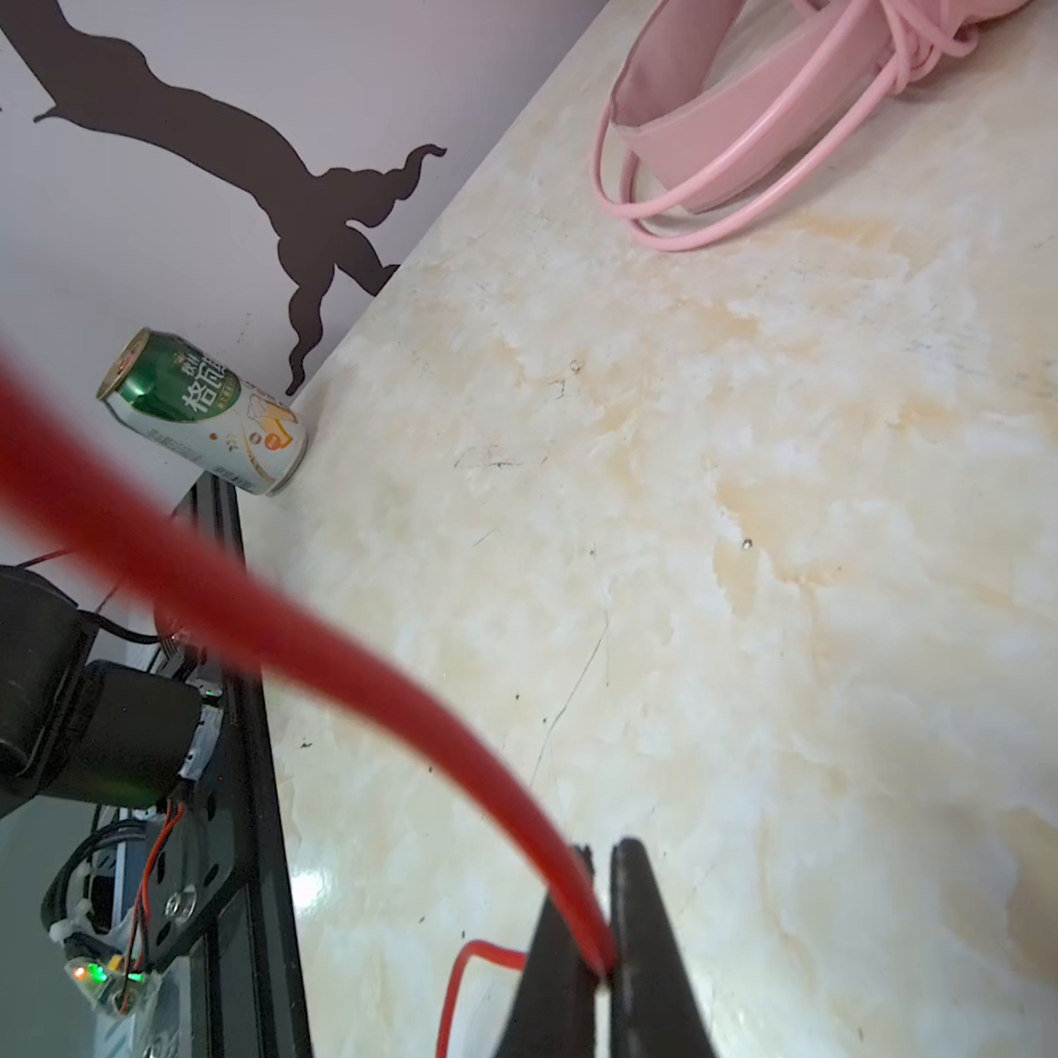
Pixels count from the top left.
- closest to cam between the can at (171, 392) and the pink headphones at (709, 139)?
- The pink headphones
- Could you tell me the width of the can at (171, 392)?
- 6.2 centimetres
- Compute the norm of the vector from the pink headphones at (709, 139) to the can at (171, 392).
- 35.2 centimetres
